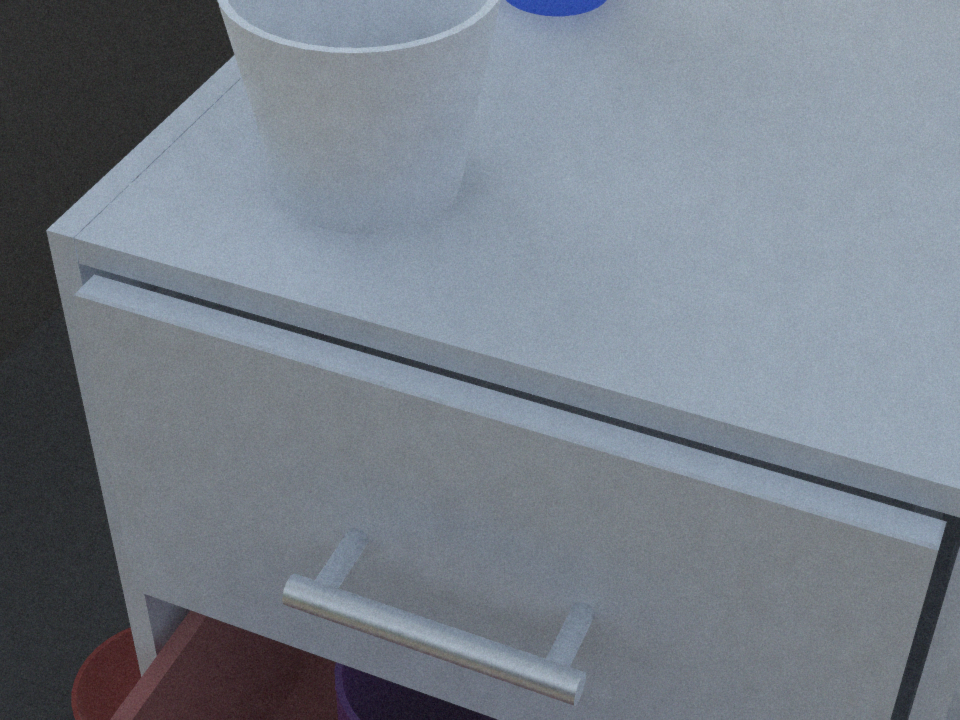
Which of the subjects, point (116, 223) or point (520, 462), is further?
point (116, 223)

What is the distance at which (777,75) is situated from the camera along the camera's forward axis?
1.994ft

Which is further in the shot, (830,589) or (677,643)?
(677,643)

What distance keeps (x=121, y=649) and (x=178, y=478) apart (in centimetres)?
45.6

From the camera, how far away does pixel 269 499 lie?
551mm

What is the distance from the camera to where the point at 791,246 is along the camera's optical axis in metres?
0.526

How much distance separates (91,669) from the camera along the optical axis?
968 mm

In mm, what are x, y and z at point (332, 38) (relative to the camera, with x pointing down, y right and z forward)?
(-111, -51, 554)

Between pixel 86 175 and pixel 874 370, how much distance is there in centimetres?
91.9

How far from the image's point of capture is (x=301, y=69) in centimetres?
47.8

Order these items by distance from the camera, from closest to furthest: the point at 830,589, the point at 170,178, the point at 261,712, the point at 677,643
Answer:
the point at 830,589
the point at 677,643
the point at 170,178
the point at 261,712

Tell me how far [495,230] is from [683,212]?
2.54 inches

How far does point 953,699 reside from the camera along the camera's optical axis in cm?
93.0

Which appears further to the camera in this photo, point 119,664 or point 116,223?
point 119,664

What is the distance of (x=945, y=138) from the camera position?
0.575 meters

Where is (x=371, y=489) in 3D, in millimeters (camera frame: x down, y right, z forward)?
(43, -36, 525)

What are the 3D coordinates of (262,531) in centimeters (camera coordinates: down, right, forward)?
(6.1, -7.7, 56.4)

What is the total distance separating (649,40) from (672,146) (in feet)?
0.247

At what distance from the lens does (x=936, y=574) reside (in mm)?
633

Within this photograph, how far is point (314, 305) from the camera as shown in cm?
50.1

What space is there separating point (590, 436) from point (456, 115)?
113 mm

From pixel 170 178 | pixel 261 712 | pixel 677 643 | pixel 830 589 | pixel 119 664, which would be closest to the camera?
pixel 830 589

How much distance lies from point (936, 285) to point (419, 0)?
0.197 meters
